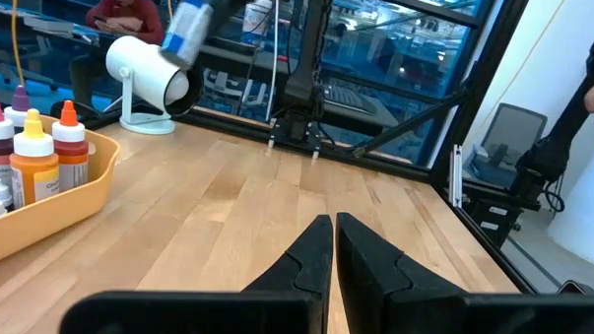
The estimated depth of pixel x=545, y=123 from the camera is 287.3cm.
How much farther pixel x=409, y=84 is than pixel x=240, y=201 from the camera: 314.7cm.
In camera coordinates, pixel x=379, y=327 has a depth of 6.2cm.
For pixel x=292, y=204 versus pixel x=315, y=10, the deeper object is pixel x=315, y=10.
